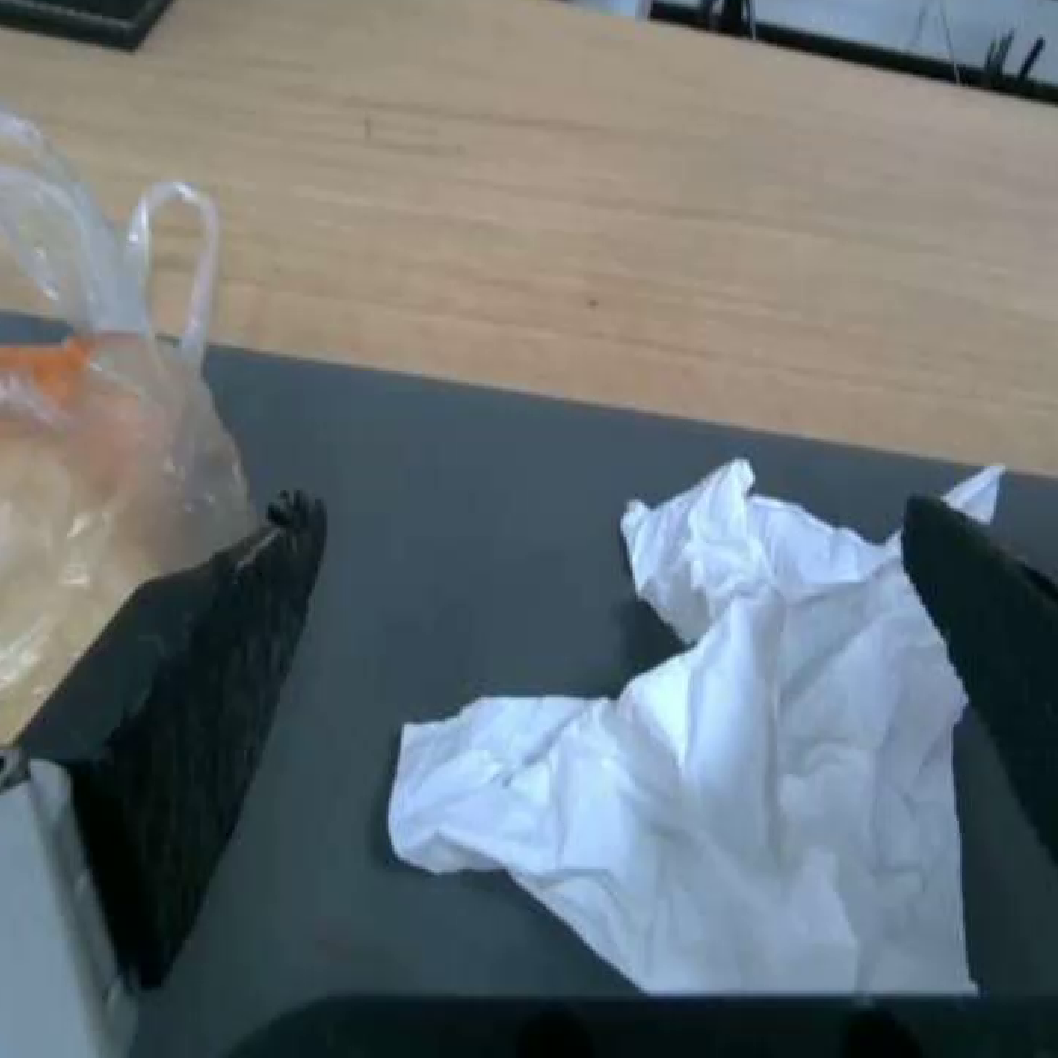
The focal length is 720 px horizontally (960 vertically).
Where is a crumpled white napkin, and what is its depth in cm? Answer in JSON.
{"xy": [740, 779], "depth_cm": 13.0}
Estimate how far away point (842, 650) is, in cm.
15.4
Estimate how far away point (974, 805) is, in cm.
17.0
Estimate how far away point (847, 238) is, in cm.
29.9
